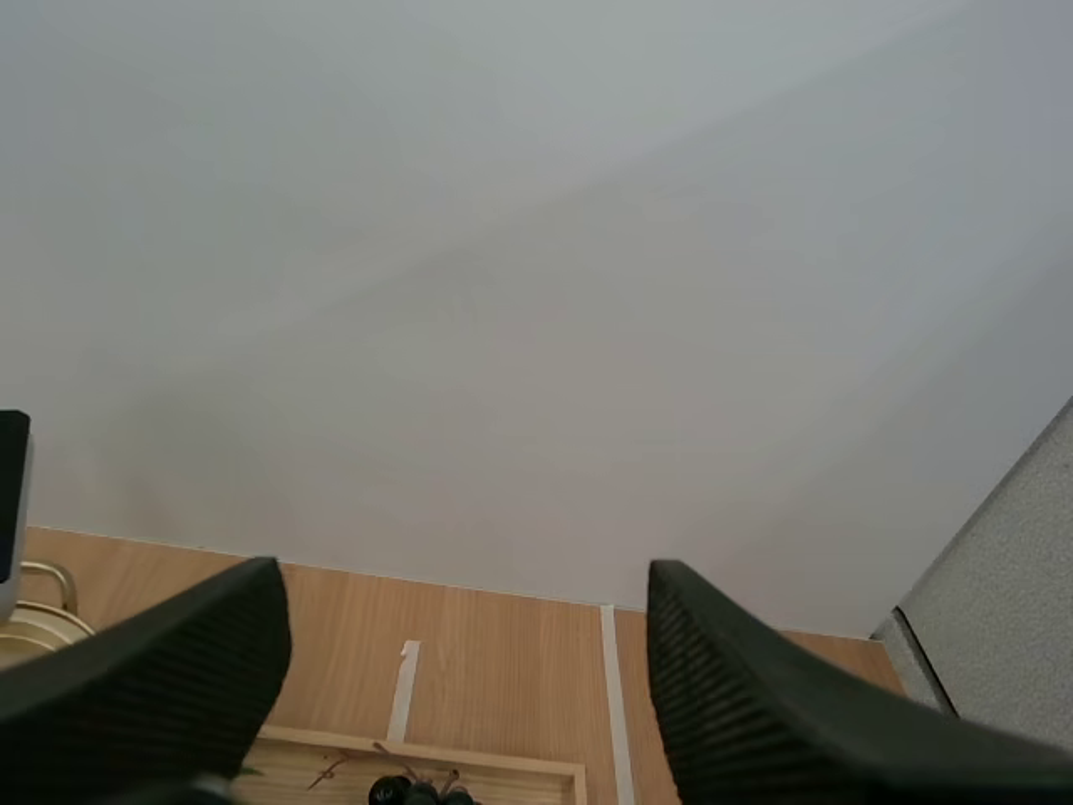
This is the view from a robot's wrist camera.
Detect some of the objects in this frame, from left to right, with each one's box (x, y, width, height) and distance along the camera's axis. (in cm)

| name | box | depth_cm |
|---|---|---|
| gold metal pot | [0, 562, 94, 107] | 38.7 |
| wooden tray | [235, 726, 352, 79] | 41.4 |

